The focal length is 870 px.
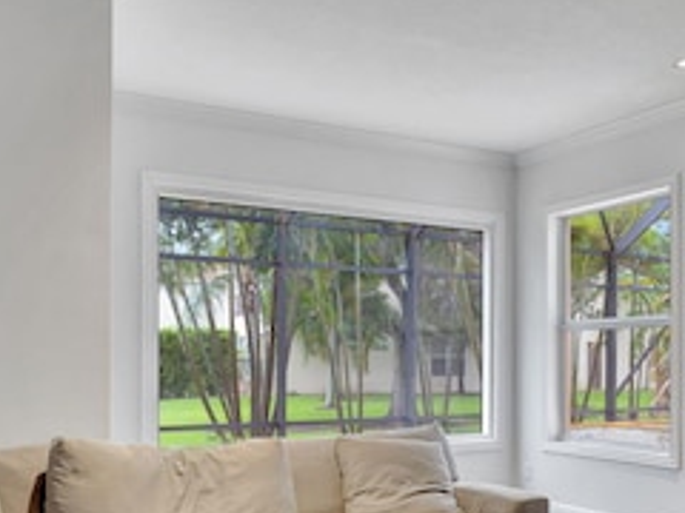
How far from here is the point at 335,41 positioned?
428 cm

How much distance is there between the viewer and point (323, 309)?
5.79 meters

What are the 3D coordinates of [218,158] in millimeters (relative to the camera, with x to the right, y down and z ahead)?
(-707, -559, 5422)

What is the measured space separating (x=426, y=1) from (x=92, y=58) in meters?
1.36

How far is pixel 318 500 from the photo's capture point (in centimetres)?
354

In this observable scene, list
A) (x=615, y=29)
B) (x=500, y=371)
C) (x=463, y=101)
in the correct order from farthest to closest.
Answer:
(x=500, y=371)
(x=463, y=101)
(x=615, y=29)

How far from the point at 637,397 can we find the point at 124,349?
126 inches

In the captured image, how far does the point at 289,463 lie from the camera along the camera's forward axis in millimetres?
3535

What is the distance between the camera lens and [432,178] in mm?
6092

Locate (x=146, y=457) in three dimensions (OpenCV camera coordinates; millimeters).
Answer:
(-690, 733, 3167)

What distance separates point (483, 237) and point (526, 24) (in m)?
2.51

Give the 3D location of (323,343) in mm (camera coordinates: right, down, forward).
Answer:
(-103, 591, 5772)

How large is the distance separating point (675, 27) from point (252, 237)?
2815 millimetres

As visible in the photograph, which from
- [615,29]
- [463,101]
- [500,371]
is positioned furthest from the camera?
[500,371]

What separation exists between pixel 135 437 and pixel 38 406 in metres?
1.69

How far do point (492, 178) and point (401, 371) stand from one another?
1571 millimetres

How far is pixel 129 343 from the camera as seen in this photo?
506 cm

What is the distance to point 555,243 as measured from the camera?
5978 mm

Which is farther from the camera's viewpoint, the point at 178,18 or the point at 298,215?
the point at 298,215

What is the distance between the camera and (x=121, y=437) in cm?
500

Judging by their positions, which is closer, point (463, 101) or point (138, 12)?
point (138, 12)

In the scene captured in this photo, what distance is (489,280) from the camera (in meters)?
6.25

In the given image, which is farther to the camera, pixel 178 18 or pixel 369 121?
pixel 369 121
